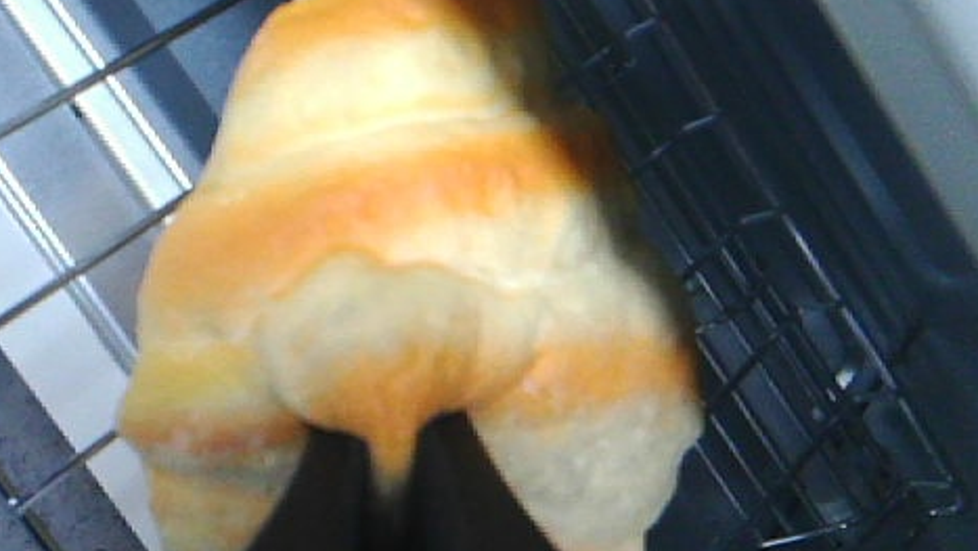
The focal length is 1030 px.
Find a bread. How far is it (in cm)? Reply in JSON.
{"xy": [405, 244], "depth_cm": 11.9}
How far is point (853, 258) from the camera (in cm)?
31.8
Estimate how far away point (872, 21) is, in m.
0.07
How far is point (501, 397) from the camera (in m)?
0.12
